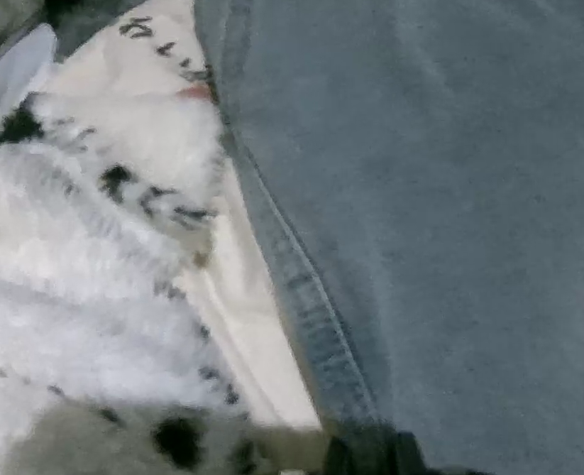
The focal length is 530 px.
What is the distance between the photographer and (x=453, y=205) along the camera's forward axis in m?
0.17

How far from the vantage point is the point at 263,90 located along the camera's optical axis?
0.658 feet

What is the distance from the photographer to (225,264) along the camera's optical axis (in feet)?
0.60

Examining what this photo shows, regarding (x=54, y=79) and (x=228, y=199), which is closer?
(x=228, y=199)

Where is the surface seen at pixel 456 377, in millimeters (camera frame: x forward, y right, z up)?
(153, 51, -43)

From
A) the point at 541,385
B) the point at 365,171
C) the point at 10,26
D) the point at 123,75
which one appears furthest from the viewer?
the point at 10,26

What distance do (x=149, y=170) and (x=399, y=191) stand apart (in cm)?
9.1

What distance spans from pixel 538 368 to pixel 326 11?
0.16m

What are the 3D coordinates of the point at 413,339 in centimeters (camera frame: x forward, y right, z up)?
(15.8, 3.8, -3.1)

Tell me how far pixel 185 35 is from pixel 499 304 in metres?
0.19

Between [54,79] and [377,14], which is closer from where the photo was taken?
[377,14]

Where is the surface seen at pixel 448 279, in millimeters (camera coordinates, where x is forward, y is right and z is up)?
(165, 50, -13)

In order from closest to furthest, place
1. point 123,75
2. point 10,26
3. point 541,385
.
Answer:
point 541,385 < point 123,75 < point 10,26

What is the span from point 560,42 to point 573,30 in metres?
0.01

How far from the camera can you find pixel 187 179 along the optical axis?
0.629 feet

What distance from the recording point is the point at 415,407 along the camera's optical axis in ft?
0.49

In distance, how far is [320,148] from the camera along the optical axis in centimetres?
18.9

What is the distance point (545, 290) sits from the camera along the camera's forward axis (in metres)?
0.16

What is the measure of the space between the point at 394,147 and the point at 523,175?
47 millimetres

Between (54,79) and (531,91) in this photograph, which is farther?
(54,79)

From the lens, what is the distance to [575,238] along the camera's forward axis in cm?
16.3

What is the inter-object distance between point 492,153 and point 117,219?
134mm

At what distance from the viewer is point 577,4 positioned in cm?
19.6
